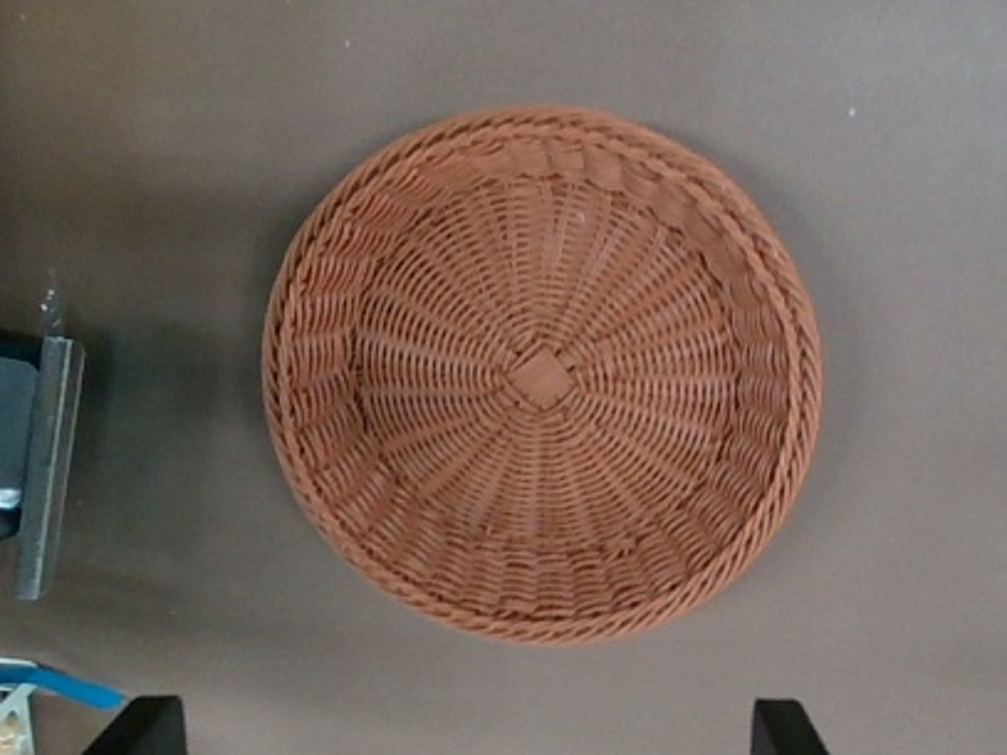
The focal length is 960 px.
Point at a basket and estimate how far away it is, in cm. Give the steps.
Location: (545, 355)
Edge pixels: (263, 375), (820, 375)
Size in pixels = 820 - 263 = 557 px
True size ≈ 29.1 cm
Depth = focal length × true size / size in pixels = 960 × 29.1 / 557 = 50.2 cm
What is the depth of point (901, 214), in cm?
50.5
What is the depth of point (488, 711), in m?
0.631
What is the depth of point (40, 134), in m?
0.541
